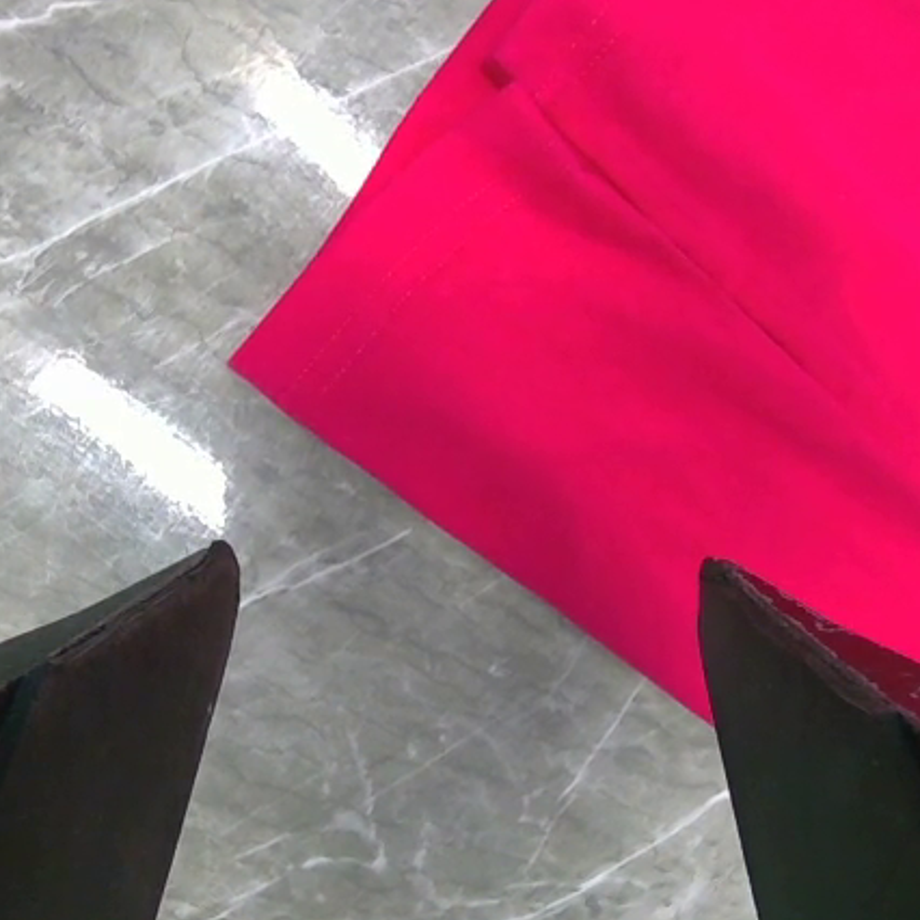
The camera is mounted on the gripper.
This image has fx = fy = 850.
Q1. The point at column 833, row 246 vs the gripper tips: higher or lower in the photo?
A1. higher

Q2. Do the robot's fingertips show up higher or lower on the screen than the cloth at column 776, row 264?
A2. lower

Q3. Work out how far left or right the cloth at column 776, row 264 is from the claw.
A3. 8.1 cm to the right

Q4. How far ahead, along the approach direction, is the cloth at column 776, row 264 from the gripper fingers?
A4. about 11.1 cm

